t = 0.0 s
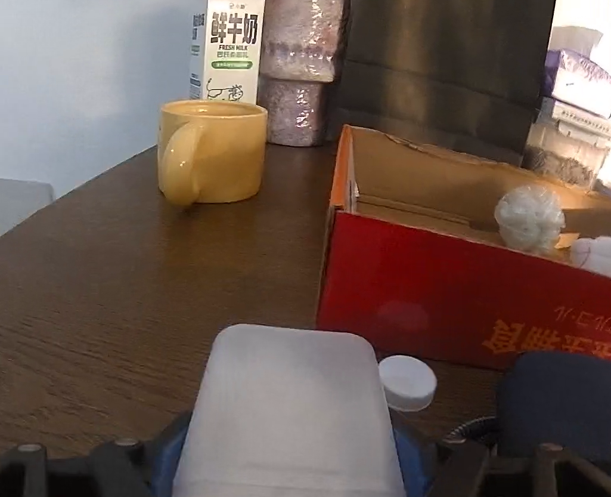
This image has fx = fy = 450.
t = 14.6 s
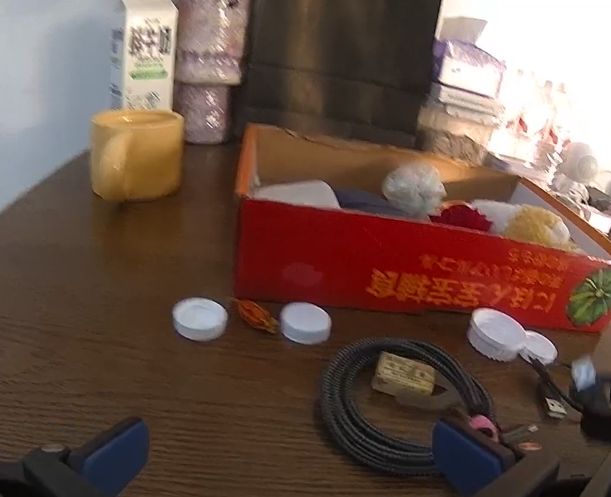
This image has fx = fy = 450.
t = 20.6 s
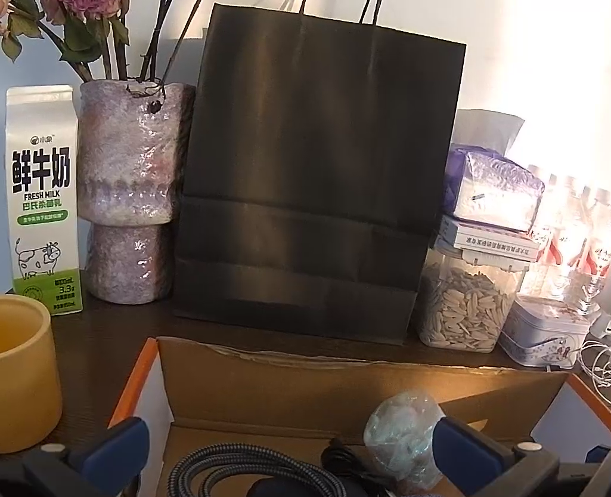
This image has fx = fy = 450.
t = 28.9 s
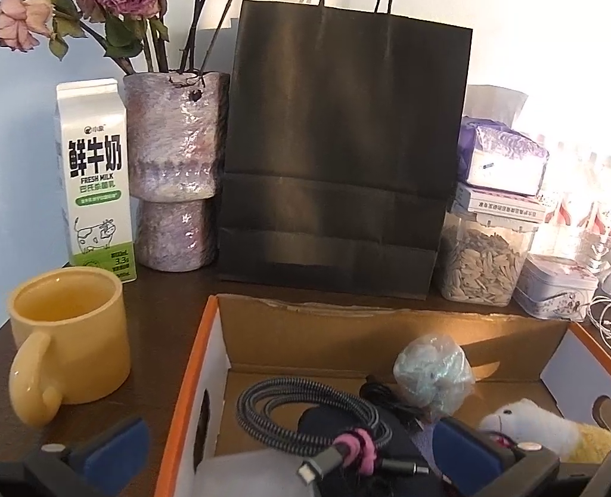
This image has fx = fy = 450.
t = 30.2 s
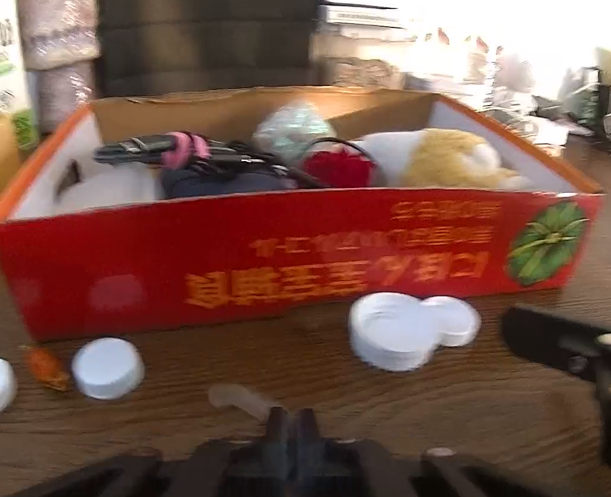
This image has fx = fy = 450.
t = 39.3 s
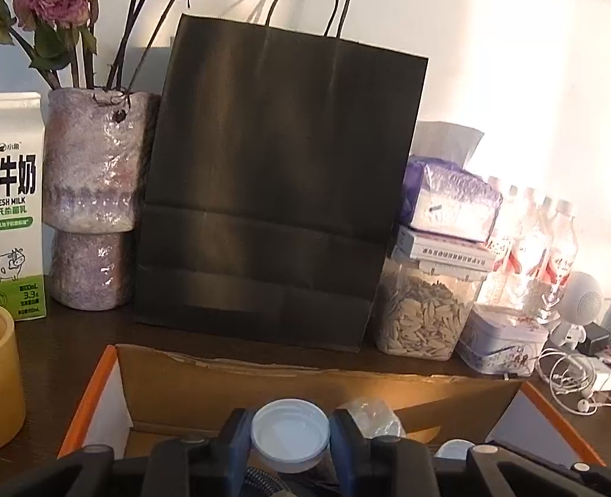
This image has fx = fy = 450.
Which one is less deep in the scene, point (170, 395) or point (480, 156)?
point (170, 395)
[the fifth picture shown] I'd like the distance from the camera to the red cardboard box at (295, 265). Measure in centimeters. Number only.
20.2
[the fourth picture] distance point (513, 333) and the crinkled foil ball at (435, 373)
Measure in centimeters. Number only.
10.8
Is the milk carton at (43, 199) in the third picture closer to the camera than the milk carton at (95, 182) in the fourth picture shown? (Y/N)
Y.
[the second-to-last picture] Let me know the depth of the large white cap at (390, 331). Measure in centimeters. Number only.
19.6
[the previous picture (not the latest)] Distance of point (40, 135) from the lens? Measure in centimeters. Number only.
51.3
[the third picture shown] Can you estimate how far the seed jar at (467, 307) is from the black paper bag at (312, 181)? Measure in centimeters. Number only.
21.6
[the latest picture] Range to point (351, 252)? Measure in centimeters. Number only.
46.0
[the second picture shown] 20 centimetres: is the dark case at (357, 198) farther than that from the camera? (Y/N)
Y.
